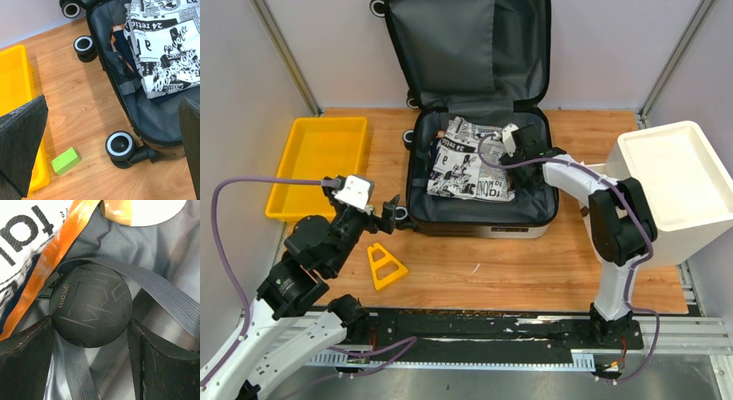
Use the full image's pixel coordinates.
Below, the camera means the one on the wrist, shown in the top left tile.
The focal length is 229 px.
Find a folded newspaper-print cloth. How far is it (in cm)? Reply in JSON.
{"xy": [187, 36], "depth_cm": 45.9}
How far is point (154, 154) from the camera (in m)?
0.382
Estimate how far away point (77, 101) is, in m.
0.537
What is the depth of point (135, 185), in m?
0.405
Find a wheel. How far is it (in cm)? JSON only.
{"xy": [120, 145], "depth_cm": 40.0}
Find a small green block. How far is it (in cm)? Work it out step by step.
Pixel: (65, 160)
Opposite edges: (53, 170), (77, 153)
Span in the image = √((77 − 53)² + (170 − 153)²) = 29 px
Actual span ≈ 5.3 cm
Distance = focal length × actual span ÷ span in the image = 229 × 5.3 ÷ 29 = 41.9 cm
